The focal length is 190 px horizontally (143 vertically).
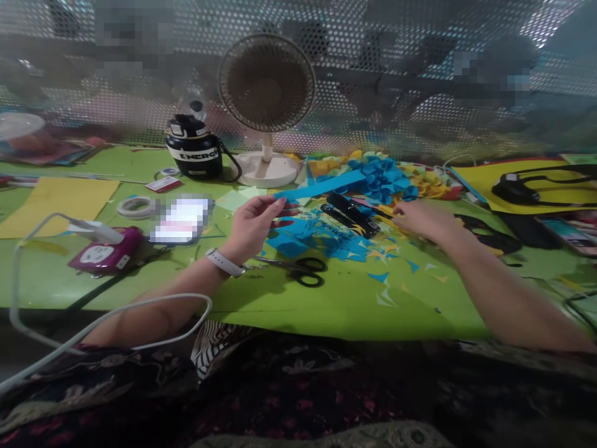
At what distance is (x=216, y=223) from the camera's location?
40.2 centimetres

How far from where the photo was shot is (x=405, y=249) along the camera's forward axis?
412 millimetres

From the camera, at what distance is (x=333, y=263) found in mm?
358

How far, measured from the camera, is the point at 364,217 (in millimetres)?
411

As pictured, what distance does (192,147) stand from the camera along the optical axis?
1.390 ft

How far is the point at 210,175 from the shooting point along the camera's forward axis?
1.583 feet

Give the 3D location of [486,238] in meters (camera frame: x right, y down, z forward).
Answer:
(0.419, 0.043, 0.456)

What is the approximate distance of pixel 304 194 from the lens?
50.9 centimetres

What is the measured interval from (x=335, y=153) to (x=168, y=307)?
667 mm

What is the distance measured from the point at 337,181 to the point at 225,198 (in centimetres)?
29.3

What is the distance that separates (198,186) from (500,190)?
814mm

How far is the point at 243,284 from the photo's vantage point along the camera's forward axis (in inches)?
12.05

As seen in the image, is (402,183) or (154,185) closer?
(154,185)

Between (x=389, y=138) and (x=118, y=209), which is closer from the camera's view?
(x=118, y=209)

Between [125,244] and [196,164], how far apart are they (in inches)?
11.23

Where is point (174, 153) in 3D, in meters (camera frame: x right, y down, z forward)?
(-0.277, -0.209, 0.422)

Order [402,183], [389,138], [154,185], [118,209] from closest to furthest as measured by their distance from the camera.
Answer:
1. [118,209]
2. [154,185]
3. [402,183]
4. [389,138]

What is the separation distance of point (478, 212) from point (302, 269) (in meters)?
0.52

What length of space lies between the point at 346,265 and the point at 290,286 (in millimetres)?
117

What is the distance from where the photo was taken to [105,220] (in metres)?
0.37

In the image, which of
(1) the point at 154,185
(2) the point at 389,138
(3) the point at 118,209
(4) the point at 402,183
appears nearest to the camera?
(3) the point at 118,209

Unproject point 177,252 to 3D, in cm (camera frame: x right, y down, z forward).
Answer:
(-21.8, 6.8, 33.4)

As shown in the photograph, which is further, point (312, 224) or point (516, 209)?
point (516, 209)
